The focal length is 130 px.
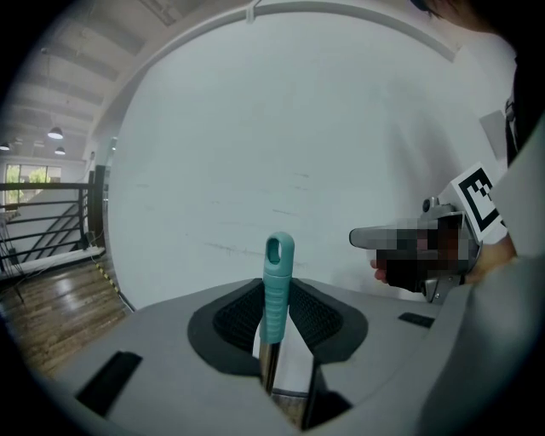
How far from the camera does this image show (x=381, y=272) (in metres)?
0.130

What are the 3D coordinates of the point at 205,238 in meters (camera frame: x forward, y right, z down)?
(0.330, -0.189, 0.061)

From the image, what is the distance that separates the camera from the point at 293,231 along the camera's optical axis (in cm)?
28.0

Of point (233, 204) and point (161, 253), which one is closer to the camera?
point (233, 204)

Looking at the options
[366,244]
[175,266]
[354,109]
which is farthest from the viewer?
[175,266]

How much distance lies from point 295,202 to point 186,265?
0.389m

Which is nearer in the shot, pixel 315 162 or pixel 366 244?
pixel 366 244

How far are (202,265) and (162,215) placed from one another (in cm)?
23.3

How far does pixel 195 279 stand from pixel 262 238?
274mm

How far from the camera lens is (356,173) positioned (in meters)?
0.243

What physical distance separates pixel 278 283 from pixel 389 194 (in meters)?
0.309

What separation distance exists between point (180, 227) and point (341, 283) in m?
0.474

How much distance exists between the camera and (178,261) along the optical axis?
36.1 cm

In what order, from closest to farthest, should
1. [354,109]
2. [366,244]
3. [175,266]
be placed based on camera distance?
[366,244] → [354,109] → [175,266]

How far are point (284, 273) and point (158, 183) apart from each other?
52.9 centimetres

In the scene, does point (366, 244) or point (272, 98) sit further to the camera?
point (272, 98)

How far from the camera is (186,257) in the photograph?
0.352m

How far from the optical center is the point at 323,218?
26.5 cm

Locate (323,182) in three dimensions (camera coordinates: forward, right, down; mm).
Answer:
(260, 105, -73)

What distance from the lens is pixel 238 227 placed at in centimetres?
30.7

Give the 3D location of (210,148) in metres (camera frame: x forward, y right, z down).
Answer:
(0.310, -0.174, -0.189)

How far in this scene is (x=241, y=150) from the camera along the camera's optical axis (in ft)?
0.960

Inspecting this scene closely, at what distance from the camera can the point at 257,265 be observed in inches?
11.84
